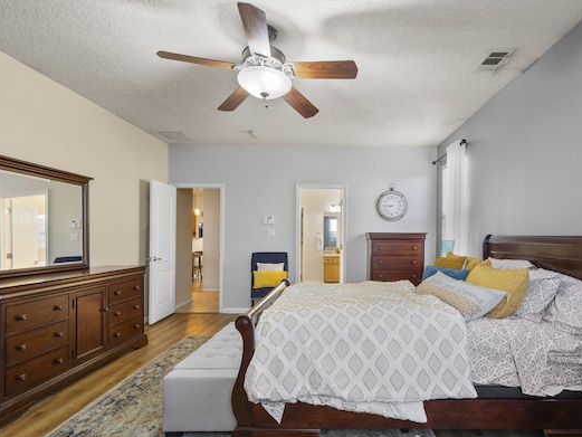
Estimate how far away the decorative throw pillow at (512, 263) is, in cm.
253.7
